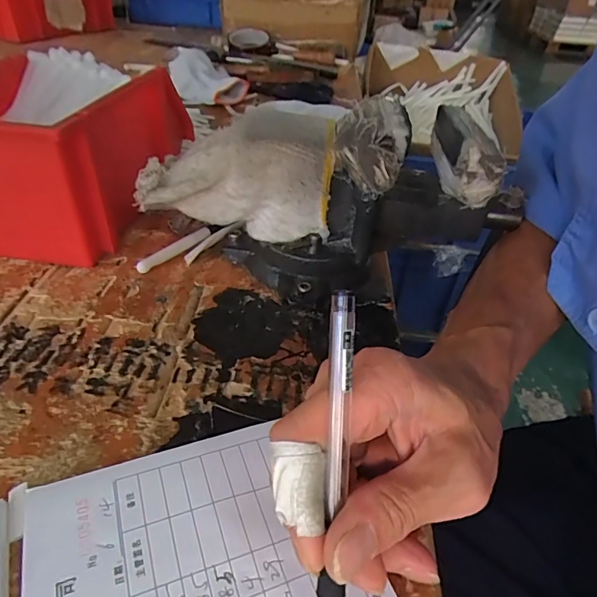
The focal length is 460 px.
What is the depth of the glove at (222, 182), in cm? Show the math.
Endpoints: (138, 173), (332, 173)
True size ≈ 14.5 cm
Size in the image = 332 - 138 = 194 px
Distance = focal length * true size / size in the image = 460 * 14.5 / 194 = 34.4 cm
